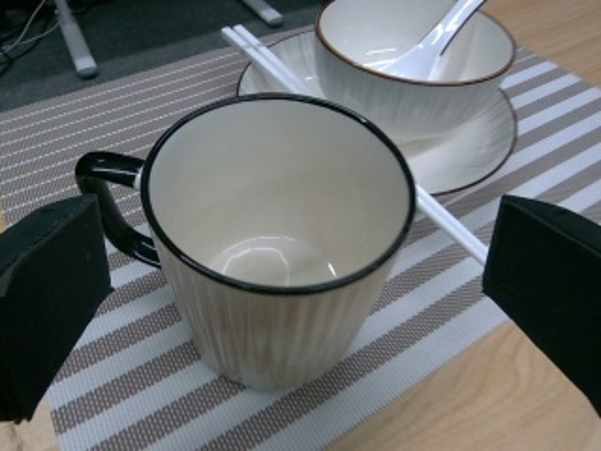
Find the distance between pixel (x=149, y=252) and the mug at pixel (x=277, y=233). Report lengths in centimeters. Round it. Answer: That's roughly 7 centimetres.
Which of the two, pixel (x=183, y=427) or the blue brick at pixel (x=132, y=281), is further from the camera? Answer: No blue brick in view, so I can't say.
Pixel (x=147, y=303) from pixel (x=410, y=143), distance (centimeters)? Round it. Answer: Roughly 19 centimetres in a straight line.
